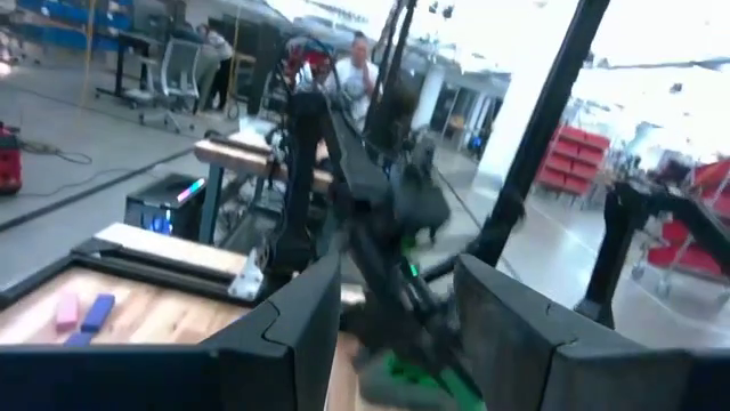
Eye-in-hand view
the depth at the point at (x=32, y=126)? 3.67 metres
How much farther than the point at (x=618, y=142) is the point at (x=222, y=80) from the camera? 0.86 metres
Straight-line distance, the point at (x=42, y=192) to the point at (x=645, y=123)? 6.02 metres
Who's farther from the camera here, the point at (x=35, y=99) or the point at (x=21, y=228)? the point at (x=35, y=99)
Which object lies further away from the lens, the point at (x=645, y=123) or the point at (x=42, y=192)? the point at (x=645, y=123)
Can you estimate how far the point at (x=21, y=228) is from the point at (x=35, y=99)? 3.30 metres
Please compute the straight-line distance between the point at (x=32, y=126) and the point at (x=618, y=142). 6.54 metres
